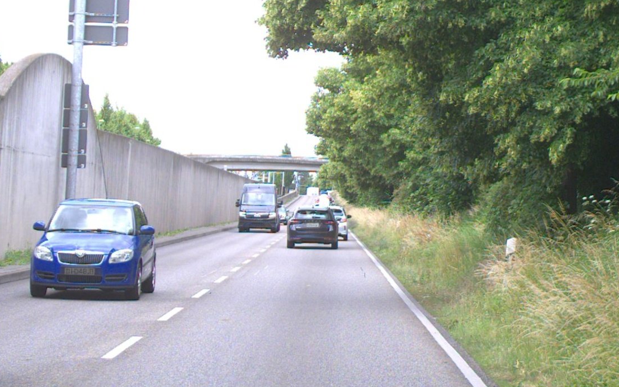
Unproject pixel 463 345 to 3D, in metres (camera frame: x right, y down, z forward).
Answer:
(1.79, 1.76, 22.36)

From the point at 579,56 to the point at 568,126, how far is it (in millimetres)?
1012

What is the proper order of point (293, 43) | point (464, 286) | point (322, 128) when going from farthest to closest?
point (322, 128)
point (464, 286)
point (293, 43)

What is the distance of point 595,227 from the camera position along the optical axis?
93.7ft

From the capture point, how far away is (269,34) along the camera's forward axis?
104 feet

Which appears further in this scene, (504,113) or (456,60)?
(456,60)

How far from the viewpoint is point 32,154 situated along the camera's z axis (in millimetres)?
39707

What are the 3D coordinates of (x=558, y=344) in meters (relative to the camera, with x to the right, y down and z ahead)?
(2.47, 1.48, 18.96)

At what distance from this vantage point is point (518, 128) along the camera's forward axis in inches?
1140

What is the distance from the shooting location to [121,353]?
19.9m

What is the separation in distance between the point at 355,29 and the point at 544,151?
371 centimetres

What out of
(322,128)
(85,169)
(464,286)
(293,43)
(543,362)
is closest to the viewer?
(543,362)

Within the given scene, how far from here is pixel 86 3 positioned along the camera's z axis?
153 ft

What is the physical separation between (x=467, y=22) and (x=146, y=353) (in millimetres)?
10364

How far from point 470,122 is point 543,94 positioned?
4.35 meters

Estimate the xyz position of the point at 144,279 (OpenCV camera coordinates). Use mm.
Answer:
(-2492, 1296, 28957)

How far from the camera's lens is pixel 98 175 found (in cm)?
4646

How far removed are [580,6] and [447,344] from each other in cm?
762

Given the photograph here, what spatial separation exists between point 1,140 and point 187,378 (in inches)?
788

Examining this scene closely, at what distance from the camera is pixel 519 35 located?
32.3m

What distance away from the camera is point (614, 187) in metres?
34.8

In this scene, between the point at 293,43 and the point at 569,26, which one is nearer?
the point at 569,26

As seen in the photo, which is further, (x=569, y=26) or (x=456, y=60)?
(x=456, y=60)
